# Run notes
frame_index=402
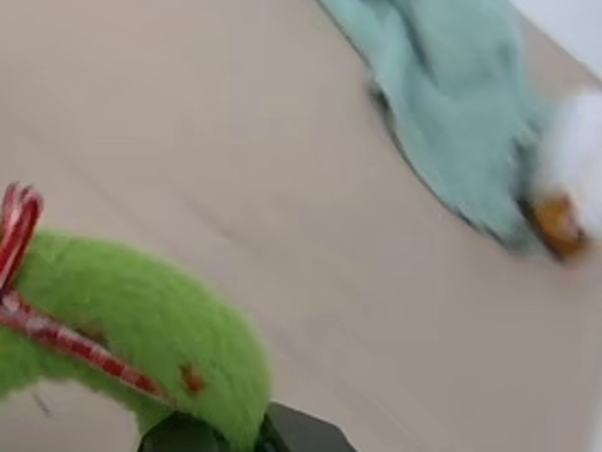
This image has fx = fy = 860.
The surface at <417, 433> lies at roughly 13.3 in from the camera.
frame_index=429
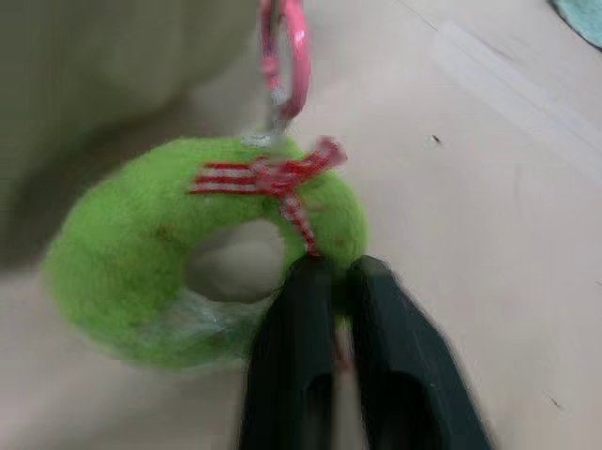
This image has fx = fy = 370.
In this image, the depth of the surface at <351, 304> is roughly 3.3 in.
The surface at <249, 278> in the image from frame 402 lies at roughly 13.2 in from the camera.
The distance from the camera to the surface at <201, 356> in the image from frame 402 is 3.3 in.
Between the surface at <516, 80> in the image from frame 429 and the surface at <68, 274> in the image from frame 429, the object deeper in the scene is the surface at <516, 80> in the image from frame 429.
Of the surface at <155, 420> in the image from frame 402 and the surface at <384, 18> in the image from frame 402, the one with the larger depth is the surface at <384, 18> in the image from frame 402.
